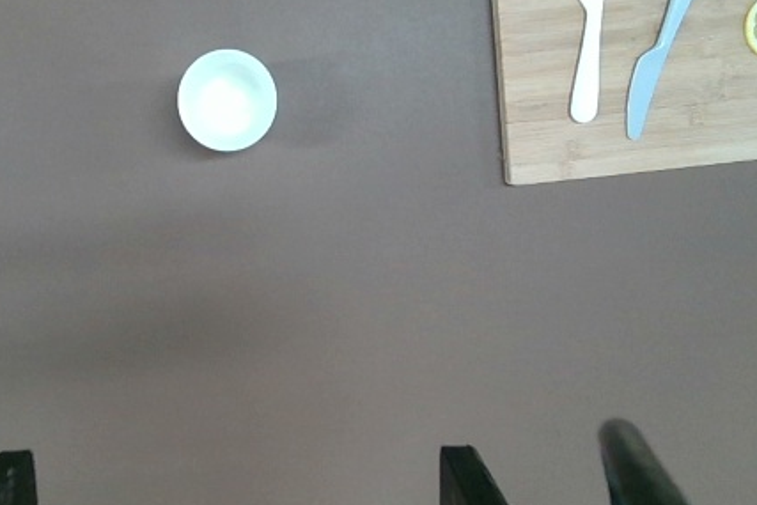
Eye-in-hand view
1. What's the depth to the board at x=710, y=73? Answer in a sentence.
The camera is 59.3 centimetres from the board at x=710, y=73.
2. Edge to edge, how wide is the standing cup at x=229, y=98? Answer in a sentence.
I'd put it at 7.8 centimetres.
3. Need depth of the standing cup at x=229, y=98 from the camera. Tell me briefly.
About 55.4 centimetres from the camera.
